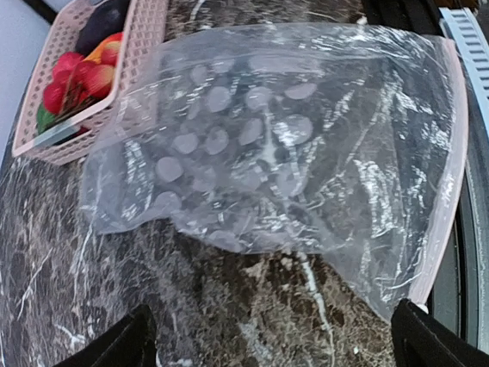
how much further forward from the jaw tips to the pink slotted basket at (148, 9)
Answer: Approx. 320 mm.
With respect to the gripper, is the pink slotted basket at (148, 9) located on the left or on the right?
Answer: It's left for the pink slotted basket at (148, 9).
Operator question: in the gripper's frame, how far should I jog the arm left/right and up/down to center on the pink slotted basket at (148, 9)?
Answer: You'd move 162 mm to the left and 140 mm up.
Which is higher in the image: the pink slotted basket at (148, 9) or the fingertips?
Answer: The pink slotted basket at (148, 9) is higher in the image.
